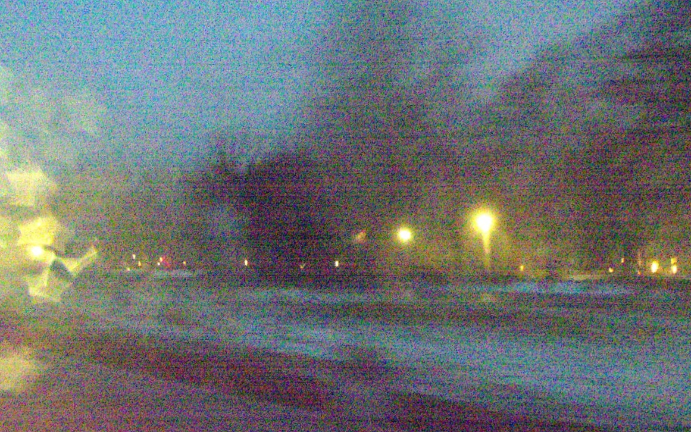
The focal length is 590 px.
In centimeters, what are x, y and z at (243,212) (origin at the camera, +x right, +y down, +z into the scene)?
(-756, -24, 4310)

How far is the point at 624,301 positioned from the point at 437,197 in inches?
428

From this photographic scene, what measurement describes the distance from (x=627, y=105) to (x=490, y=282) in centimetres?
990

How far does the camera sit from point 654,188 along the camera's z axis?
29525 mm

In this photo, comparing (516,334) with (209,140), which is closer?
(516,334)

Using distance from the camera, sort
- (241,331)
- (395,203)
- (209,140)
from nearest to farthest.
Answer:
(241,331)
(395,203)
(209,140)

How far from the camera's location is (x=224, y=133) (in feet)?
160

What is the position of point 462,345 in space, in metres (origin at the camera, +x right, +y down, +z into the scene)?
(1.81, 1.99, 9.63)

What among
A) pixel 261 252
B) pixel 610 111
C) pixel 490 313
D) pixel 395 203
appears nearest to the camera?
pixel 395 203

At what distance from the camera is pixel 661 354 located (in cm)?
950

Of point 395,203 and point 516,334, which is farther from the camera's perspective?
point 395,203

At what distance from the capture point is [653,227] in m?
35.5

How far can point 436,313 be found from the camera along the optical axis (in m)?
15.4

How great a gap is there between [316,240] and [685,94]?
19878mm

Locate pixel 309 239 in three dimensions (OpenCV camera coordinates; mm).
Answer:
(-2498, 1556, 40145)

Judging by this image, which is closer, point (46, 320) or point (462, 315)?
point (46, 320)

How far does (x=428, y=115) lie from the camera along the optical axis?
43.6 feet

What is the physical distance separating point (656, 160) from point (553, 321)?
1449 cm

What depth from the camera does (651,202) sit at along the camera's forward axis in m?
30.3

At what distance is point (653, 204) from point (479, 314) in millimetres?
24185

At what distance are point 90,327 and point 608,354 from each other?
8.25 metres

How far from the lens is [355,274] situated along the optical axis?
127 feet

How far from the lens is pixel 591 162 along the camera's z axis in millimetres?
35418
